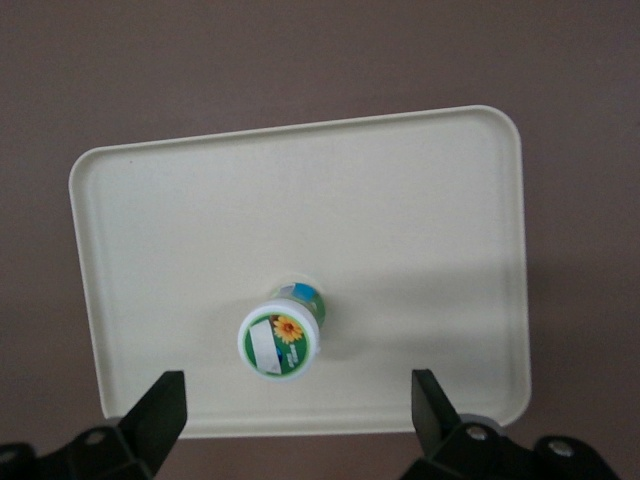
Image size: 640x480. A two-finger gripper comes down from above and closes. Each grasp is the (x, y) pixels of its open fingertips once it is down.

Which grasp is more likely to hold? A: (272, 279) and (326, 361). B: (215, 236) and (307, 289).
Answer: A

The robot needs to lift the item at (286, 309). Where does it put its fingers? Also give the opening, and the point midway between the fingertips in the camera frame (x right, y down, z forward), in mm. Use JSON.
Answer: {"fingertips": [[241, 303], [329, 356]], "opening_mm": 77, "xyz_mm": [-30, 67, 287]}

